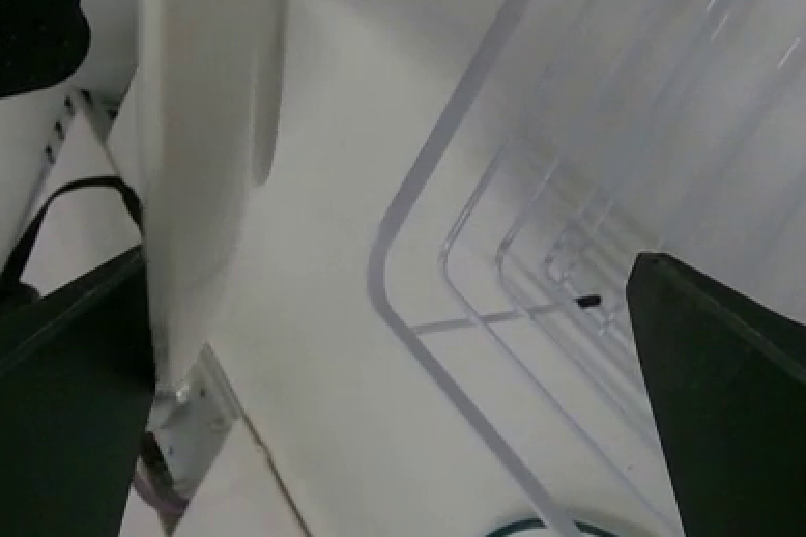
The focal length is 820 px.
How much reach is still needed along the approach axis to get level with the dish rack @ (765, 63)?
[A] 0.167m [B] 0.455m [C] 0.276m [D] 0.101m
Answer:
[A] 0.167m
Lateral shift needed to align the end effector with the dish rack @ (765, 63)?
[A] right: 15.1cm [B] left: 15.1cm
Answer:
[A] right: 15.1cm
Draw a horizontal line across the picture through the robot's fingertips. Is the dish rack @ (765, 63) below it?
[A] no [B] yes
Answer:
[A] no
